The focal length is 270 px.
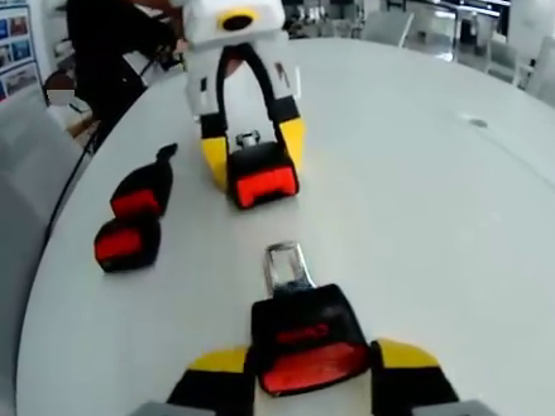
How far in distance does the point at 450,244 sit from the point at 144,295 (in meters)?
0.218

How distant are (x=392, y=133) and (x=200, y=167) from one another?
0.226 meters

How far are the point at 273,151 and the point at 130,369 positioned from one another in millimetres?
195

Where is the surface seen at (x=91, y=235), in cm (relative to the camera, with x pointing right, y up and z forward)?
(-19.0, -2.4, 22.4)

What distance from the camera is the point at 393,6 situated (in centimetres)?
425.0

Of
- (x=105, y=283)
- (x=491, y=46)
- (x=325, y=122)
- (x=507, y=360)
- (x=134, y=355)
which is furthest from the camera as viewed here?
(x=491, y=46)

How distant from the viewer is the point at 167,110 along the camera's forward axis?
500 millimetres

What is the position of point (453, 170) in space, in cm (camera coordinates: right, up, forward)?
(17.5, 4.2, 22.6)

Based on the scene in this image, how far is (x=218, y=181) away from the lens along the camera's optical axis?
23.1 cm

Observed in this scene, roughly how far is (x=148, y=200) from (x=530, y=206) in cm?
35.5

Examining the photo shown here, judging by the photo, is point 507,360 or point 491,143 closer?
point 507,360

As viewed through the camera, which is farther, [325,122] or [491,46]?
[491,46]

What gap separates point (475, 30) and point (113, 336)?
6.288m

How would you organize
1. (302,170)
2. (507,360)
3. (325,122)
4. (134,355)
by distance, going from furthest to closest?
(325,122) > (302,170) > (134,355) > (507,360)

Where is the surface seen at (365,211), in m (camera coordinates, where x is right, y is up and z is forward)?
(0.067, -0.002, 0.195)

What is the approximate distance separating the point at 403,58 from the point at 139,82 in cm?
103.2

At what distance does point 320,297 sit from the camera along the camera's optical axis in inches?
4.81

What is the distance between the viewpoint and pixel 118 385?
113 mm

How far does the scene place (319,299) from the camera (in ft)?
0.399

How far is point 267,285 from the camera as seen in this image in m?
0.155

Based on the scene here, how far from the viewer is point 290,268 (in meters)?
0.159

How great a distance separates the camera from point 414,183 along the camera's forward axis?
21.5 cm

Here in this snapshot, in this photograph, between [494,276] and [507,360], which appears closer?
[507,360]
